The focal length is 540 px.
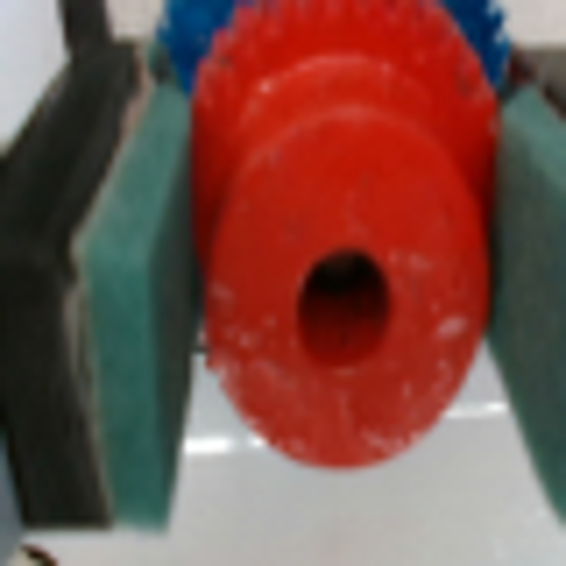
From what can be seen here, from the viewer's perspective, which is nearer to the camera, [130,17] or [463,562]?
[130,17]

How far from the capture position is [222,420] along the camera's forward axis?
0.341 metres

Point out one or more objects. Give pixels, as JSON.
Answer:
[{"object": "red gear", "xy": [336, 237]}, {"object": "blue gear", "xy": [194, 24]}]

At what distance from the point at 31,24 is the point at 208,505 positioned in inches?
13.25

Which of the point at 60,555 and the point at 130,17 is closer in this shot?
the point at 130,17

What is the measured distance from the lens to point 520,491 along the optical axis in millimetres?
364

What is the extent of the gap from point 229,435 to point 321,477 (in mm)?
73

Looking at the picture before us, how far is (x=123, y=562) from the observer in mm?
378

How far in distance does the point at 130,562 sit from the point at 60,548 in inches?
2.21

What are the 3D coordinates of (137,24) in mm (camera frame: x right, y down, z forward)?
(-79, -140, 266)

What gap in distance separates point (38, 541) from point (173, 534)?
0.108m

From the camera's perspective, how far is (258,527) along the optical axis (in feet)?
1.207

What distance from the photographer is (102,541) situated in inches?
14.67

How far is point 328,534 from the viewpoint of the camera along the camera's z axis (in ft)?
1.212

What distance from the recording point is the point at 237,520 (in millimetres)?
366

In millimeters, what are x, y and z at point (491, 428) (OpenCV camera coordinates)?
(144, 100, 347)

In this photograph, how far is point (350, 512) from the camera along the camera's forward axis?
0.364 metres
